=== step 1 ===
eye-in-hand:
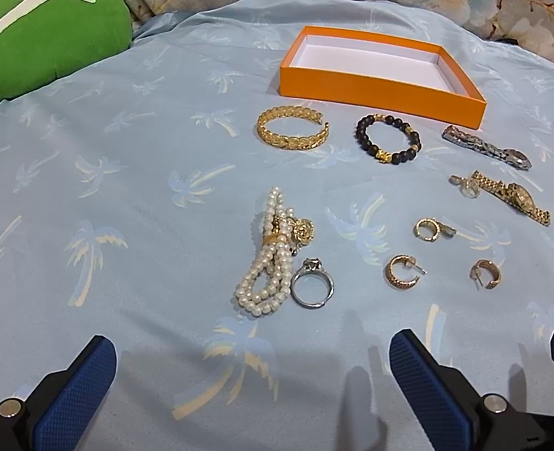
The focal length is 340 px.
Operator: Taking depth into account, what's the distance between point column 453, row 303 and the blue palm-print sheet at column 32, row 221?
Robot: about 26.0 cm
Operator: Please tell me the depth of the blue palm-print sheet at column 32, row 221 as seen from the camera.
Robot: about 18.5 cm
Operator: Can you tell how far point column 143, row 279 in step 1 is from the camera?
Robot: about 15.6 cm
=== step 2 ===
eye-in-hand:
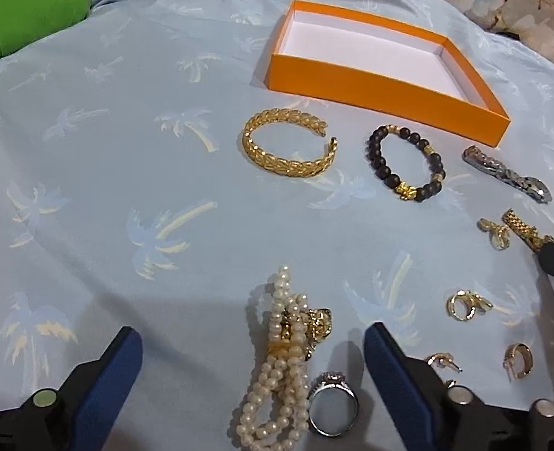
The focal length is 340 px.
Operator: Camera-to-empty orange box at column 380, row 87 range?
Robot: about 22.9 cm
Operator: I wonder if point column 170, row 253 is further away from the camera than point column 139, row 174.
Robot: no
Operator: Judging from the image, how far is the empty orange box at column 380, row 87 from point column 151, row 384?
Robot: about 23.7 cm
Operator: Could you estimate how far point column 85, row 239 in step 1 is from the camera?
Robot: about 17.4 cm
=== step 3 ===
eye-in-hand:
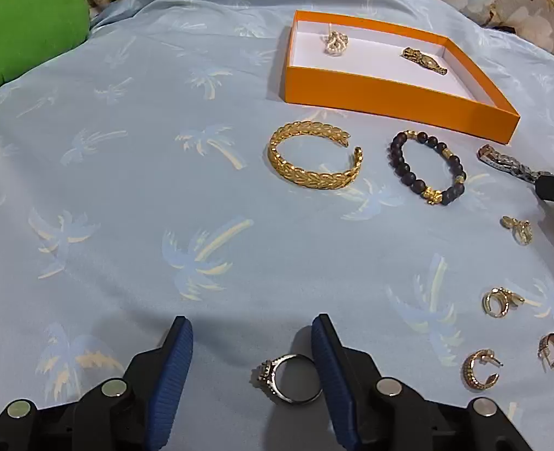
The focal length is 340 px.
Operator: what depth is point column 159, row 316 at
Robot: about 12.7 cm
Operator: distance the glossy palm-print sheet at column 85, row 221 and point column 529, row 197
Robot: about 29.6 cm
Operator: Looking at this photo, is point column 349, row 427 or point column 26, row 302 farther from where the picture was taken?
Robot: point column 26, row 302
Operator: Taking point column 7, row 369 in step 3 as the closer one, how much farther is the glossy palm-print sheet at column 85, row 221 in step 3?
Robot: about 5.8 cm
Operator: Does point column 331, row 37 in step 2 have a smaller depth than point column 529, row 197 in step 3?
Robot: no
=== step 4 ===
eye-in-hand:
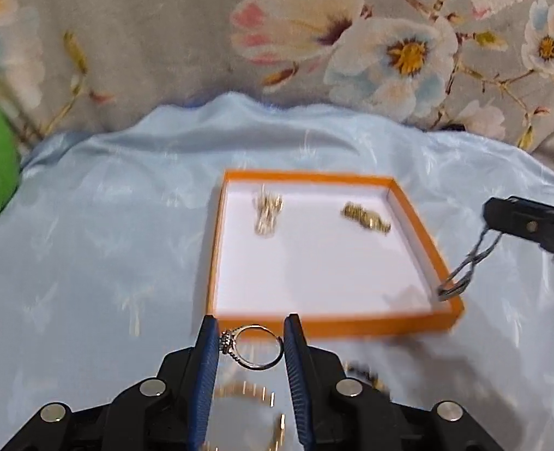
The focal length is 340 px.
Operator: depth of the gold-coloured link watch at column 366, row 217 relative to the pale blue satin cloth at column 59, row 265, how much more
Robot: about 9.4 cm
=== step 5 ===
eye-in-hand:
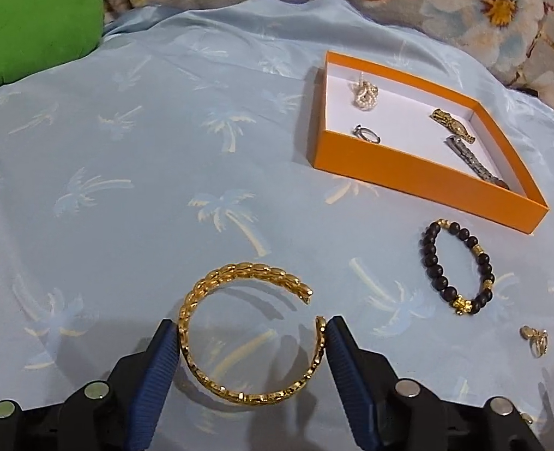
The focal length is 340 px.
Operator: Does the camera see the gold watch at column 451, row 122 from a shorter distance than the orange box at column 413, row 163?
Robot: no
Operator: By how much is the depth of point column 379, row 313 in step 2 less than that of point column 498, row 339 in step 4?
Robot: 11.4 cm
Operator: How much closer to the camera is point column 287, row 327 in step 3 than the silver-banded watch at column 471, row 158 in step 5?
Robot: 15.7 cm
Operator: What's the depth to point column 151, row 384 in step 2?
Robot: about 10.5 cm
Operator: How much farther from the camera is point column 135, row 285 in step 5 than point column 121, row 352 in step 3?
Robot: 2.8 cm
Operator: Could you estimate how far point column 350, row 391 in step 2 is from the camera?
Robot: about 11.2 cm
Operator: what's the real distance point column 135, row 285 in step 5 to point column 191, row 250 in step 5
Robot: about 3.4 cm
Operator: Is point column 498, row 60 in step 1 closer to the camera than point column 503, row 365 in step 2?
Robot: no
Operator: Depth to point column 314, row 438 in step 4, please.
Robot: about 6.6 cm
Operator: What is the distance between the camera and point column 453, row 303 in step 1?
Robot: about 14.8 cm
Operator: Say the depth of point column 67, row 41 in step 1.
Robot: about 40.4 cm
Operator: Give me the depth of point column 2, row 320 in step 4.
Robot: about 21.3 cm
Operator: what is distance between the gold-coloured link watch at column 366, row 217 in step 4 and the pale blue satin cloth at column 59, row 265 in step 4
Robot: about 32.4 cm
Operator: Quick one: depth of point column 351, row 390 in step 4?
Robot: about 7.7 cm
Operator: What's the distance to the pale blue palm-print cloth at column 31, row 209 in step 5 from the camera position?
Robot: about 16.0 cm
